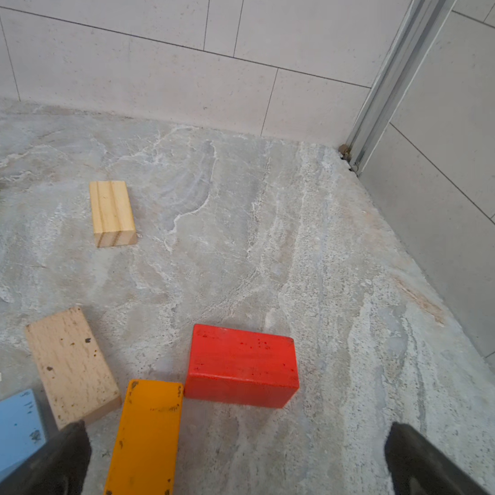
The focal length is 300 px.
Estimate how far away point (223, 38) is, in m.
0.364
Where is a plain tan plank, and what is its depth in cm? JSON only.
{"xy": [111, 203], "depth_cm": 24.5}
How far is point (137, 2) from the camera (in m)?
0.329
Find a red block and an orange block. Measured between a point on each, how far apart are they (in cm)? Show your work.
Red block: at (243, 365), depth ≈ 16.5 cm
Orange block: at (138, 491), depth ≈ 13.3 cm
Difference in the image plane ≈ 6.3 cm
Depth difference = 16.5 − 13.3 = 3.2 cm
Straight-line distance = √(difference in the image plane² + depth difference²) = √(6.3² + 3.2²) = 7.1 cm
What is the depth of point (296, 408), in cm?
18.7
